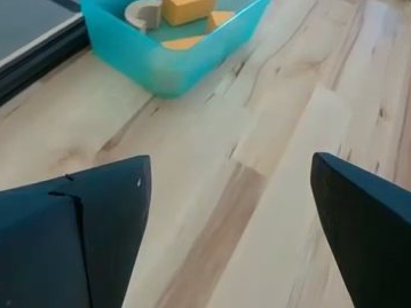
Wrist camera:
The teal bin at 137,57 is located 23.9 cm from the end effector's fingertips.
